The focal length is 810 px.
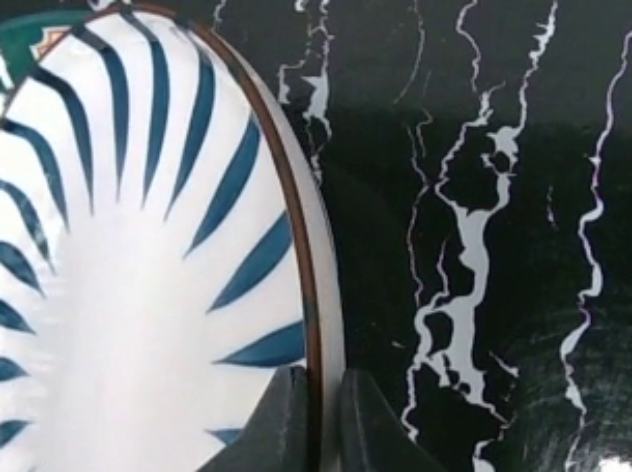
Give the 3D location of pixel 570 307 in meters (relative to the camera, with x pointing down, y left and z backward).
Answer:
(0.023, -0.080, -0.254)

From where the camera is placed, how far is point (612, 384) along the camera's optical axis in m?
0.247

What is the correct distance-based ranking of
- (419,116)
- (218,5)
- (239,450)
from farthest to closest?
(218,5)
(419,116)
(239,450)

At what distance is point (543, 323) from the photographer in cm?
25.5

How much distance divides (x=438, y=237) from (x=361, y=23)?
0.079m

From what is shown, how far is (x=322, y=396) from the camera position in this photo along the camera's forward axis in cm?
14.4

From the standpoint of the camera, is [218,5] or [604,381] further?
[218,5]

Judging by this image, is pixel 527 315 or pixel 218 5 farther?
pixel 218 5

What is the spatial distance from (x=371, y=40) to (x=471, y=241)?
0.253 feet

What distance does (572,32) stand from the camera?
26.5 cm

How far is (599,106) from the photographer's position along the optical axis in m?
0.259

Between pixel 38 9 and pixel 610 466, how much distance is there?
261 mm

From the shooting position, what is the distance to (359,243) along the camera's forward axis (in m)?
0.273

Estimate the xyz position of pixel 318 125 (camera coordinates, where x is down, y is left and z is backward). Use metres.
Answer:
(-0.038, -0.001, -0.281)

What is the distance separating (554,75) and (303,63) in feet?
0.277

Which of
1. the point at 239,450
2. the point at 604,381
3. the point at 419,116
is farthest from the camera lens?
the point at 419,116

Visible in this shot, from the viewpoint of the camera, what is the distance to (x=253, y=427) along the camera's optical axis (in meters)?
0.111

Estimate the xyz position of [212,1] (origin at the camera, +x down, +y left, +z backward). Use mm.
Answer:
(-84, 37, -297)

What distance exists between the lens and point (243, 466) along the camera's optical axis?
0.096 meters

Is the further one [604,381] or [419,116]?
[419,116]

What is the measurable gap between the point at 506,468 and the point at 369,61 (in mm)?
142

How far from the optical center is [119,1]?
0.306 metres

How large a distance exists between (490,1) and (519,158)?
0.054 m
